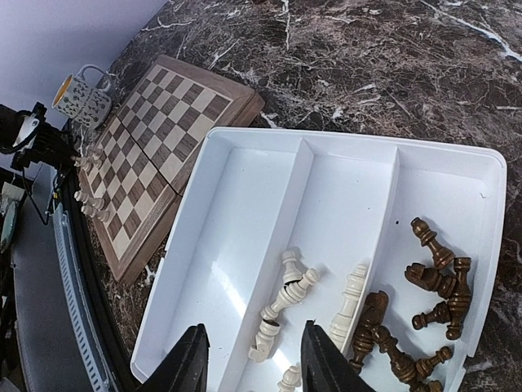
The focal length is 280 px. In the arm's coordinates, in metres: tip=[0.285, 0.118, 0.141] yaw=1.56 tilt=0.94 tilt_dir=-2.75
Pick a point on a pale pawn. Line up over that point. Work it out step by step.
Pale pawn: at (341, 322)
Going straight down, the gripper lands at: (330, 319)
Offset right in the image ≈ 0.009 m
Offset up in the image ≈ -0.002 m
Image right, in the arm's axes = (cos(yaw), sin(yaw)) = (cos(1.56), sin(1.56)) = (0.011, 1.000)
Image up, in the arm's axes = (-sin(yaw), cos(yaw)) = (-1.000, 0.011)
Move = offset right × image right + offset up × image up = 0.009 × (0.011, 1.000) + (-0.002) × (-1.000, 0.011) = (0.002, 0.009) m
New position = tip + move = (0.285, 0.118) + (0.002, 0.009) = (0.287, 0.127) m
Length of the move = √(0.002² + 0.009²) = 0.009 m
Lined up before the move (within 0.02 m)? 0.009 < 0.02, so yes
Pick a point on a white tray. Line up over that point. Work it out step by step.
White tray: at (339, 196)
Going straight down, the gripper lands at: (330, 319)
Offset right in the image ≈ 0.013 m
Offset up in the image ≈ 0.100 m
Image right, in the arm's axes = (cos(yaw), sin(yaw)) = (cos(1.56), sin(1.56)) = (0.011, 1.000)
Image up, in the arm's axes = (-sin(yaw), cos(yaw)) = (-1.000, 0.011)
Move = offset right × image right + offset up × image up = 0.013 × (0.011, 1.000) + 0.100 × (-1.000, 0.011) = (-0.100, 0.014) m
New position = tip + move = (0.285, 0.118) + (-0.100, 0.014) = (0.185, 0.132) m
Length of the move = √((-0.100)² + 0.014²) = 0.101 m
Lined up before the move (within 0.02 m)? 0.101 ≥ 0.02, so no
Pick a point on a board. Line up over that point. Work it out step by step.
Board: at (152, 138)
Going straight down, the gripper lands at: (330, 319)
Offset right in the image ≈ -0.217 m
Offset up in the image ≈ 0.226 m
Image right, in the arm's axes = (cos(yaw), sin(yaw)) = (cos(1.56), sin(1.56)) = (0.011, 1.000)
Image up, in the arm's axes = (-sin(yaw), cos(yaw)) = (-1.000, 0.011)
Move = offset right × image right + offset up × image up = -0.217 × (0.011, 1.000) + 0.226 × (-1.000, 0.011) = (-0.228, -0.215) m
New position = tip + move = (0.285, 0.118) + (-0.228, -0.215) = (0.057, -0.097) m
Length of the move = √((-0.228)² + (-0.215)²) = 0.313 m
Lined up before the move (within 0.02 m)? 0.313 ≥ 0.02, so no
